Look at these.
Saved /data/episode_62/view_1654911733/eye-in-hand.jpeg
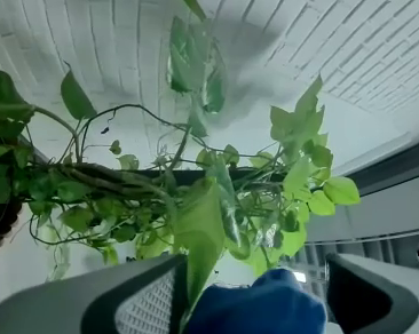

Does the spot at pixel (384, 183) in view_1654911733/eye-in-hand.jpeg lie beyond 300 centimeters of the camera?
No.

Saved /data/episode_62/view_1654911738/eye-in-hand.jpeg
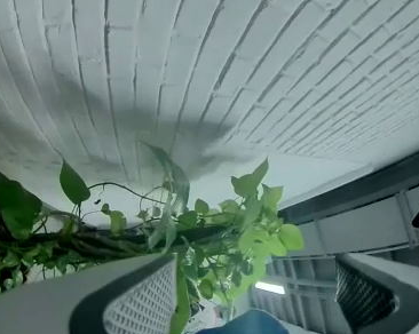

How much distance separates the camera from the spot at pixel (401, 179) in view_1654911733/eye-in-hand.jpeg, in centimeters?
126.6 centimeters.

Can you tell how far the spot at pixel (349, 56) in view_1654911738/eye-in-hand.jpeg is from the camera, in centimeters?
32.0 centimeters.

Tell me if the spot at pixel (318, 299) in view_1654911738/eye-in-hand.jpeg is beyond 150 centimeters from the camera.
Yes.

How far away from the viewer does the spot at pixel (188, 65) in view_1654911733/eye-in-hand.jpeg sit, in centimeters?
18.6 centimeters.

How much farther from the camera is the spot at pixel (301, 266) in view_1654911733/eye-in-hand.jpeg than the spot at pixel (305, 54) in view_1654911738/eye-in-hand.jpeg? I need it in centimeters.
276.2 centimeters.

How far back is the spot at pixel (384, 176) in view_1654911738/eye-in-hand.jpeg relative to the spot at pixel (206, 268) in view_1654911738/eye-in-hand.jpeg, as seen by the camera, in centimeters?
82.5 centimeters.

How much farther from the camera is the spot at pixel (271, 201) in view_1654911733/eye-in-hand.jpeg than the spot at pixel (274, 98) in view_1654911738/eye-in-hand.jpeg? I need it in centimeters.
11.3 centimeters.

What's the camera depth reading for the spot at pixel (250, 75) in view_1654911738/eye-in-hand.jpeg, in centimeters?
41.3 centimeters.

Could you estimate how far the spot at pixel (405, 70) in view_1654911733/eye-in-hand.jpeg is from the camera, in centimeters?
38.6 centimeters.

